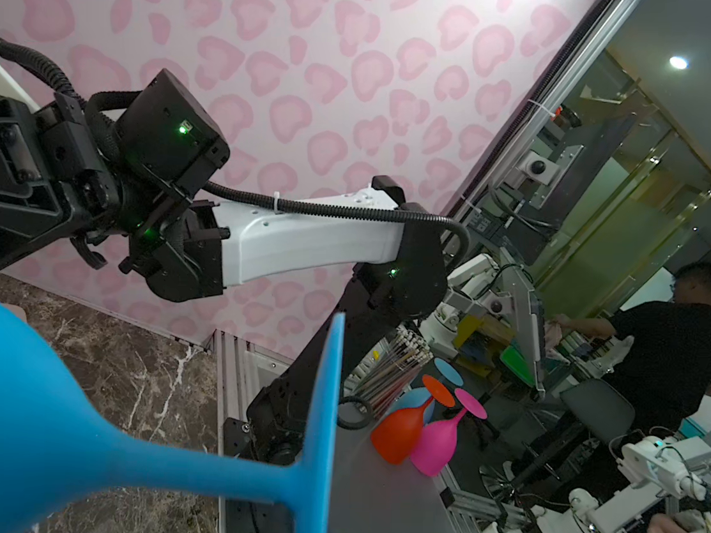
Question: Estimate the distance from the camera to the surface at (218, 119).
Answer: about 67.1 cm

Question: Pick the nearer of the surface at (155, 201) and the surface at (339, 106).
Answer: the surface at (155, 201)

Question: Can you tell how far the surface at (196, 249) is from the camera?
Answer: about 32.8 cm

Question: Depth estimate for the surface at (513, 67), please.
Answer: about 78.1 cm

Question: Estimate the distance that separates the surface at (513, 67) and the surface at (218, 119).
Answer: about 50.3 cm

